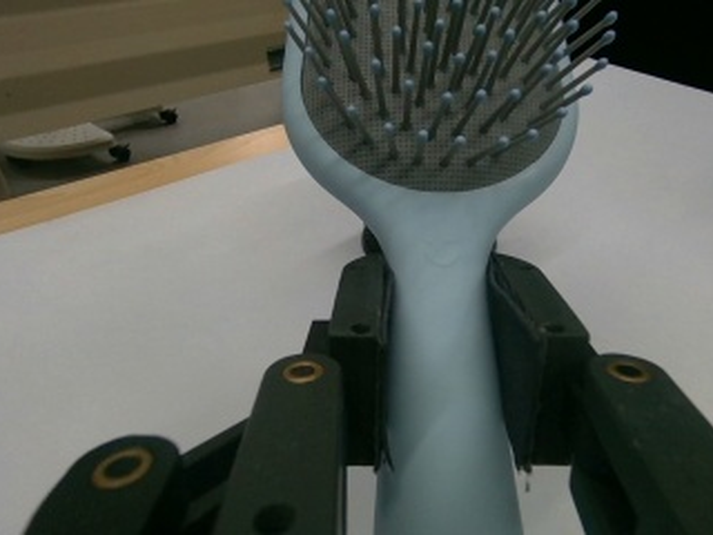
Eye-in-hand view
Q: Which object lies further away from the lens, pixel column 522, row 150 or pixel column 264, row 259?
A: Pixel column 264, row 259
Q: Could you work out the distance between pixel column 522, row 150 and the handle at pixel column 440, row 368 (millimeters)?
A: 43 mm
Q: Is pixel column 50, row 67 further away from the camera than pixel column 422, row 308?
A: Yes
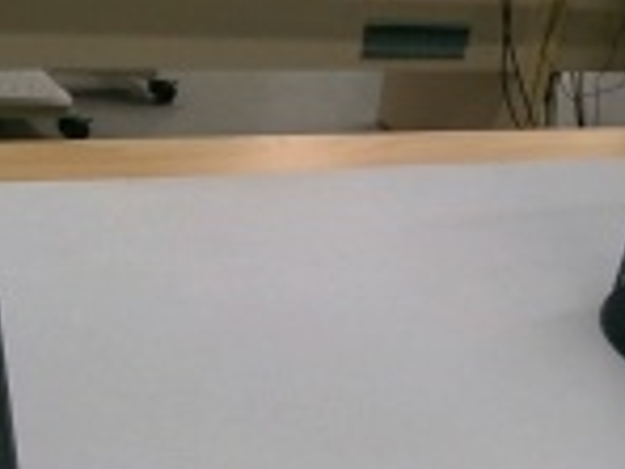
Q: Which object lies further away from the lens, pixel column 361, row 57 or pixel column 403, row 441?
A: Pixel column 361, row 57
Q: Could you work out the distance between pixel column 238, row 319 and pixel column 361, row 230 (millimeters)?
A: 97 mm
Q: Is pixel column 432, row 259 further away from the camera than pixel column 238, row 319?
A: Yes
